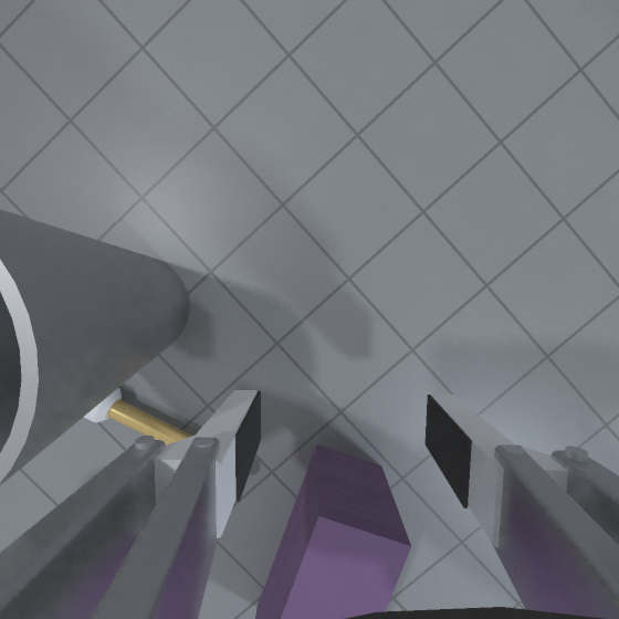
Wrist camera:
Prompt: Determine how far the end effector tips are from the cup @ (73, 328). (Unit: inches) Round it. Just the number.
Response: 4

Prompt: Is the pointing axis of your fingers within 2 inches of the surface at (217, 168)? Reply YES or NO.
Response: NO

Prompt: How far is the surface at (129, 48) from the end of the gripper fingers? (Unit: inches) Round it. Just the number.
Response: 7

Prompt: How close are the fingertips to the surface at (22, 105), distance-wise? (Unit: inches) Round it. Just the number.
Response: 8

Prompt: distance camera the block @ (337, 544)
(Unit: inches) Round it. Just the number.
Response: 5

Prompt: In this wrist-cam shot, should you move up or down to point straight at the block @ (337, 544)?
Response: down

